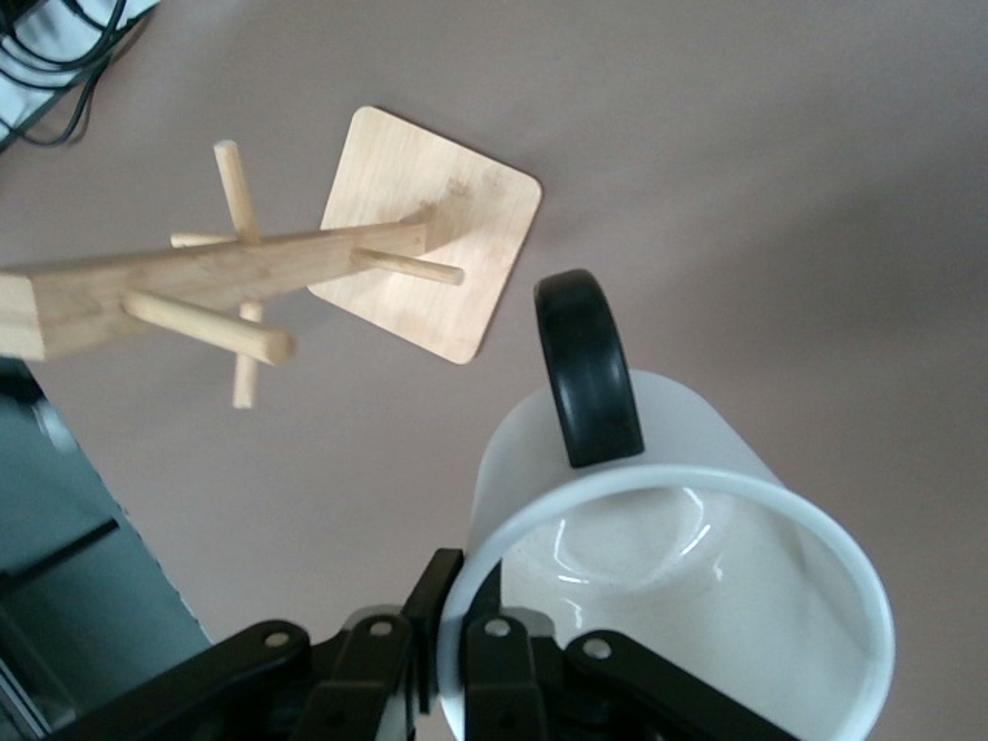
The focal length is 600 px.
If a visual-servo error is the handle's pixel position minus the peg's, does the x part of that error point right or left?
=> right
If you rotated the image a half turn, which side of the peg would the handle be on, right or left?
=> left
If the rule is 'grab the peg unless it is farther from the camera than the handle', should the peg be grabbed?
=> no
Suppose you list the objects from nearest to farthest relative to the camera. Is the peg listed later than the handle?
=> yes
